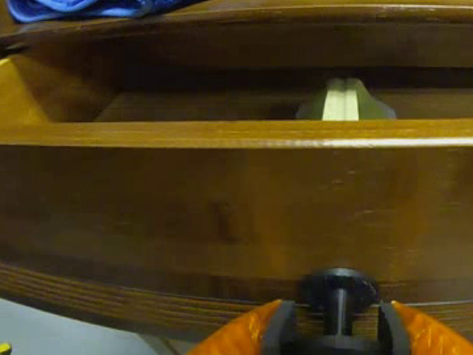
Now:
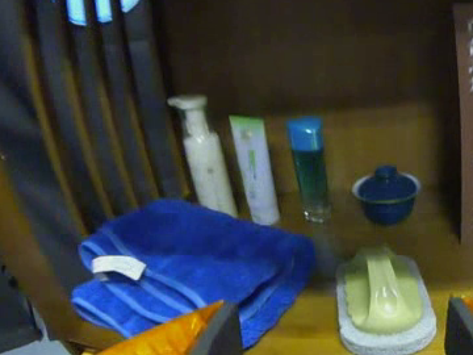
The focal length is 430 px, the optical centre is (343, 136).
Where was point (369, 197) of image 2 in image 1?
out of view
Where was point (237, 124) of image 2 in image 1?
out of view
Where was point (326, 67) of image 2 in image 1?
out of view
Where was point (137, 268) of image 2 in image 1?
out of view
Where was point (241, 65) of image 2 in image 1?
out of view
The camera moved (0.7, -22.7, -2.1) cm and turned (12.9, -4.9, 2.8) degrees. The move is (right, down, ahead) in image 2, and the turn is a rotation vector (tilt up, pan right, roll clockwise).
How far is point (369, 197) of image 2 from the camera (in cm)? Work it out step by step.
Same point in image 1: out of view, so can't triangulate
Estimated depth ≈ 45.6 cm
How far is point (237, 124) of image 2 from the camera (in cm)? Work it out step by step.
Same point in image 1: out of view, so can't triangulate
Estimated depth ≈ 48.4 cm
